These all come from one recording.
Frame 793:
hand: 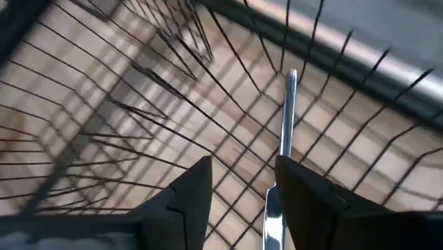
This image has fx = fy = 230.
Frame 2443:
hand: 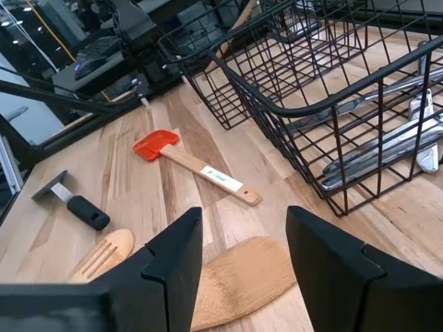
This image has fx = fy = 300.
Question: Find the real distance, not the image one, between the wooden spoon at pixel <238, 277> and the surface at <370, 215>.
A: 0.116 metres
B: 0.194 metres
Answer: A

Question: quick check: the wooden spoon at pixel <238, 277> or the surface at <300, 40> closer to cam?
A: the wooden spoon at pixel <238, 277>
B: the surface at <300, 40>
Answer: A

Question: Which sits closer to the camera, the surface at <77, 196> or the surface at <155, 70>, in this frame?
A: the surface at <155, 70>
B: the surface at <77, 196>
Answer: B

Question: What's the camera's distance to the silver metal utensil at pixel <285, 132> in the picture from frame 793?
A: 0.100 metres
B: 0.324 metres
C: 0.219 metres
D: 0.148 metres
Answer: C

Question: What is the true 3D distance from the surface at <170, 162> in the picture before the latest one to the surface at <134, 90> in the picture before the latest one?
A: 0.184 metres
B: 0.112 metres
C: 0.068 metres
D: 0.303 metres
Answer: B

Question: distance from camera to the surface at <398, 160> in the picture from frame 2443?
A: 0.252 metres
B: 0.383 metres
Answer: A

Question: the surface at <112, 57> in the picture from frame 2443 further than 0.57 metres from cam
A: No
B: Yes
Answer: B

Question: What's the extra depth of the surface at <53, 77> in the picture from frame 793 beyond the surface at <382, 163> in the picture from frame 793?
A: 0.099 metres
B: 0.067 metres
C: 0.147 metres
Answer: C

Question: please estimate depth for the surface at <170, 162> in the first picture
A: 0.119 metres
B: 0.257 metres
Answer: B

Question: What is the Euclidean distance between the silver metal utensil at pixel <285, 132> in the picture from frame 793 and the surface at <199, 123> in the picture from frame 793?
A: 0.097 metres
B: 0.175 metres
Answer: A

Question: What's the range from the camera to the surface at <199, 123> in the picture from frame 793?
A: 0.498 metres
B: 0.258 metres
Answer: B

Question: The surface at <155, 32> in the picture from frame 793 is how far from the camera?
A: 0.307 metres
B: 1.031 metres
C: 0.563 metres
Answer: A

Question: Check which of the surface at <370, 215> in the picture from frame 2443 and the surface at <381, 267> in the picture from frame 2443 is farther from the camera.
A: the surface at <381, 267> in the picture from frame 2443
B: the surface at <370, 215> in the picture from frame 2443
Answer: B

